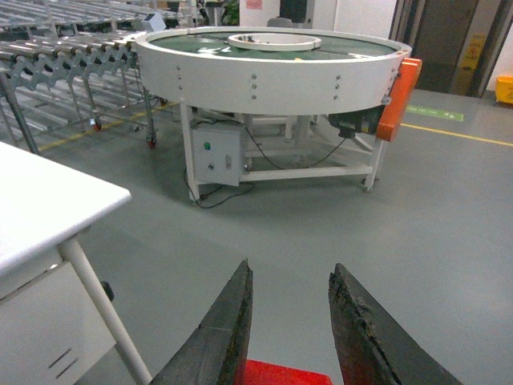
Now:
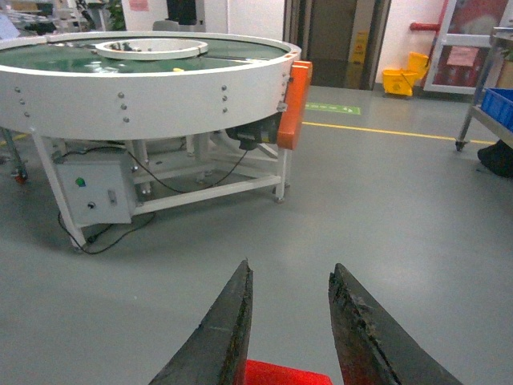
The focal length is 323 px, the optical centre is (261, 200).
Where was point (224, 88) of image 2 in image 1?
[338, 77]
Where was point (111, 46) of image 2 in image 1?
[238, 38]
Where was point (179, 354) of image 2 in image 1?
on the gripper
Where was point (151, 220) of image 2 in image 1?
[251, 190]
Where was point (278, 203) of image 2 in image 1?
[366, 192]
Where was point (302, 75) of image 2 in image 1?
[410, 72]
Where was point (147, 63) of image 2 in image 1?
[271, 53]
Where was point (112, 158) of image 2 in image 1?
[234, 129]
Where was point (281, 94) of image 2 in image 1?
[387, 88]
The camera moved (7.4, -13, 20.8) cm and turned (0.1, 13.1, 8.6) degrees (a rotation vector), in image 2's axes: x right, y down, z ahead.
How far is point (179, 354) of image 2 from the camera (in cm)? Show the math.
Same point in image 1: it moves with the camera, so can't triangulate
Estimated depth ≈ 8.0 cm
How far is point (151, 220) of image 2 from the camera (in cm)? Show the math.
Same point in image 1: (251, 190)
Lens distortion: small
Corrected for the turn = (251, 190) rotated by (-0.1, -13.1, -8.6) degrees = (174, 198)
Parallax in x = 174 - 151 = 23 px
Pixels from centre = 174 - 261 = -87 px
Depth = (focal length * move right - pixels from centre * move ahead) / parallax = (323 * 7.4 - (-87) * 20.8) / 23 = (2390.2 - (-1809.6)) / 23 = 4199.8 / 23 = 182.6 cm
